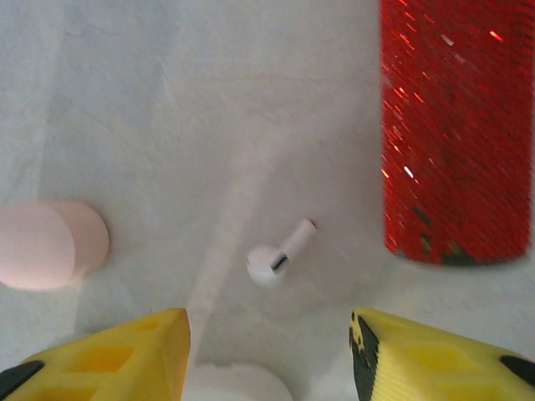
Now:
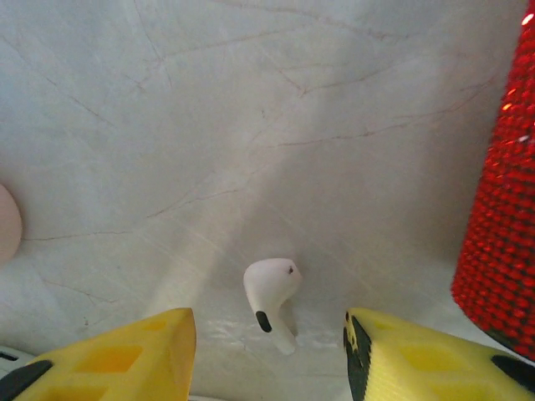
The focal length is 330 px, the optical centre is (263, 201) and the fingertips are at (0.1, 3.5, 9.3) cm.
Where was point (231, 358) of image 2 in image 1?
[256, 328]
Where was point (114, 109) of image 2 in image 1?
[163, 155]
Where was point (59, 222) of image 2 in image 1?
[132, 234]
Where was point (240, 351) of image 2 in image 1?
[262, 321]
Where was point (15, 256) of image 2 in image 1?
[104, 263]
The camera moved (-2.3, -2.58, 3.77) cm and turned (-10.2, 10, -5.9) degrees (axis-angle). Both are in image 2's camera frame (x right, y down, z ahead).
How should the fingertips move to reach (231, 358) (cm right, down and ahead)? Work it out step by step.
In image 1: (256, 328)
Lens distortion: small
With the camera's turn undone = (256, 328) rotated by (10.2, -10, 5.9) degrees = (190, 262)
Parallax in y = 262 - 358 = -96 px
Pixels from centre = 262 - 201 = 61 px
Depth = (focal length * move down - pixels from centre * move ahead) / parallax = (330 * (-2.58) - 61 * 3.77) / (-96) = (-851.4 - 229.97) / (-96) = -1081.37 / (-96) = 11.3 cm
Right of the camera = (x - centre x) * depth / focal length = (231 - 263) * 11.3 / 330 = -1.1 cm
Down from the camera = (y - centre y) * depth / focal length = (358 - 201) * 11.3 / 330 = 5.4 cm
Offset = (right, down, depth) - fingertips = (-1.1, 5.4, 11.3) - (0.1, 3.5, 9.3) = (-1.2, 1.9, 2.0) cm
Is that point where the fingertips would close? no
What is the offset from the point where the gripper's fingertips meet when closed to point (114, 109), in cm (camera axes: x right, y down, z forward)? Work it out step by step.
In image 1: (163, 155)
Lens distortion: small
With the camera's turn undone = (163, 155) rotated by (10.2, -10, 5.9) degrees = (99, 72)
Parallax in y = 72 - 109 = -37 px
Pixels from centre = 72 - 201 = -129 px
Depth = (focal length * move down - pixels from centre * move ahead) / parallax = (330 * (-2.58) - (-129) * 3.77) / (-37) = (-851.4 - (-486.33)) / (-37) = -365.07 / (-37) = 9.9 cm
Right of the camera = (x - centre x) * depth / focal length = (114 - 263) * 9.9 / 330 = -4.5 cm
Down from the camera = (y - centre y) * depth / focal length = (109 - 201) * 9.9 / 330 = -2.8 cm
Offset = (right, down, depth) - fingertips = (-4.5, -2.8, 9.9) - (0.1, 3.5, 9.3) = (-4.6, -6.3, 0.6) cm
Is that point where the fingertips would close? no
